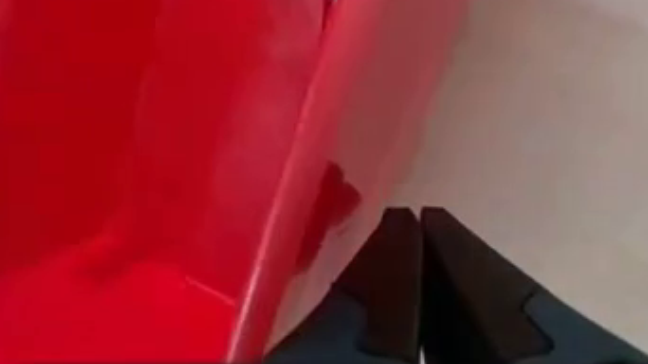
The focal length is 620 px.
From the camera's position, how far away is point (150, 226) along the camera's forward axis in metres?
0.19

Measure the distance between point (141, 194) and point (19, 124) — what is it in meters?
0.04

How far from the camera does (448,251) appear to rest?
0.280 feet

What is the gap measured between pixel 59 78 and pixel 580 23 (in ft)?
0.42

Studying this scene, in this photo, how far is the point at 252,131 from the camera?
17.0cm

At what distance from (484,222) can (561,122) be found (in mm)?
32

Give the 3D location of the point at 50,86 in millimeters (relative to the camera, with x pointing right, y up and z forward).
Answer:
(-68, 24, 156)

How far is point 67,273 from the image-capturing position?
178 millimetres

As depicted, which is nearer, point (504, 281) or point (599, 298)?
point (504, 281)

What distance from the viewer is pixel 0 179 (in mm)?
158

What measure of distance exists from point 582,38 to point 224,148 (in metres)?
0.10

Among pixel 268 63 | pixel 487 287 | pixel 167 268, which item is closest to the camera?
pixel 487 287

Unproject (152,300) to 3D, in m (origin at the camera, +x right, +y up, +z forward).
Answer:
(-0.047, -0.033, 0.179)

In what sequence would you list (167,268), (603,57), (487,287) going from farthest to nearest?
1. (167,268)
2. (603,57)
3. (487,287)

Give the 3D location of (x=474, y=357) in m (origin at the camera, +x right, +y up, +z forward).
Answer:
(0.018, -0.021, 0.075)

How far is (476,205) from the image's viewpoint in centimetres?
15.7

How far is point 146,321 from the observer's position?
17.3 centimetres

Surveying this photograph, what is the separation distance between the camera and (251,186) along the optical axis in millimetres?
174

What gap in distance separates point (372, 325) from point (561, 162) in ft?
0.33

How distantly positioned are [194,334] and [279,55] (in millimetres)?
79

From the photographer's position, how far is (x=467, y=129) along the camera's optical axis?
0.502 feet

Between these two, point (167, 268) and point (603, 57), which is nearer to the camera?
point (603, 57)

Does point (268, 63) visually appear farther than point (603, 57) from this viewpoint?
Yes
